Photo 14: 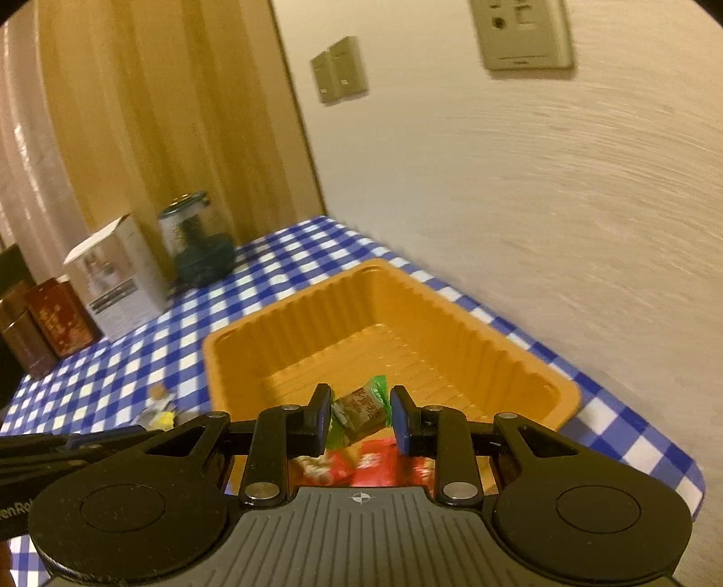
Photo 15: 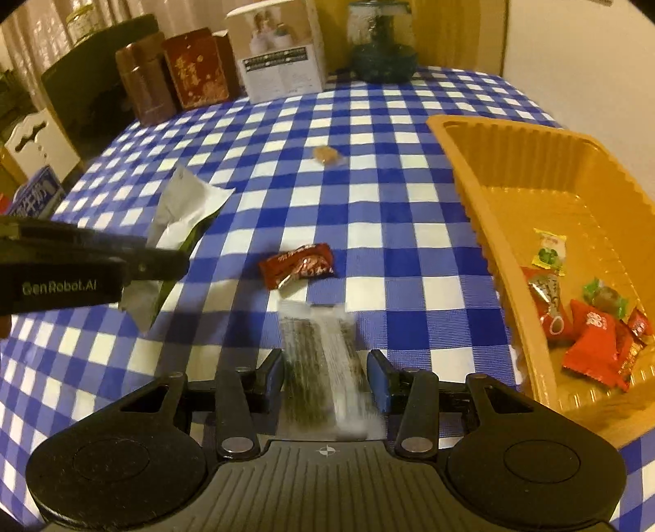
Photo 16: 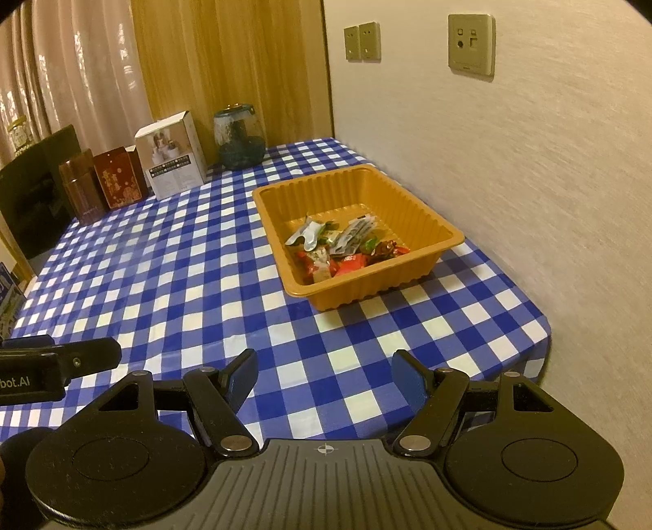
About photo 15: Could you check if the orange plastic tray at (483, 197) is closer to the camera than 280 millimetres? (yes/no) Yes.
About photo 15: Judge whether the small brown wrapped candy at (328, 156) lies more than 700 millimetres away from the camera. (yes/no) No.
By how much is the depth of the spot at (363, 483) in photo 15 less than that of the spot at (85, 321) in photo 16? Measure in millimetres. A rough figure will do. 338 millimetres.
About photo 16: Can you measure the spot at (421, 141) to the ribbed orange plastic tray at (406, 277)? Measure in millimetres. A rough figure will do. 278 millimetres.
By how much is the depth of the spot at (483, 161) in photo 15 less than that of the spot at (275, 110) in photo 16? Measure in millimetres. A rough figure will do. 522 millimetres.
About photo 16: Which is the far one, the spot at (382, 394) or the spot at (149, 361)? The spot at (149, 361).
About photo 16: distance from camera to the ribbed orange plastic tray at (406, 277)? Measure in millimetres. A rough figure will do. 358 millimetres.
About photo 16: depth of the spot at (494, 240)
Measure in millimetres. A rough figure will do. 383 millimetres.
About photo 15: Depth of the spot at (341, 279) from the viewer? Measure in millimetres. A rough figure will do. 223 millimetres.
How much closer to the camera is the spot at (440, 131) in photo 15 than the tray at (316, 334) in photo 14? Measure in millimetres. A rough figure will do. 154 millimetres.
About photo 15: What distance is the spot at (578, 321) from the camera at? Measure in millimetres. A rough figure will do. 156 millimetres.
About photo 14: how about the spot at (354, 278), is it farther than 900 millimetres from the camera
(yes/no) No.
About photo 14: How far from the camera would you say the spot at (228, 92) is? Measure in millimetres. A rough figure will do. 545 millimetres.
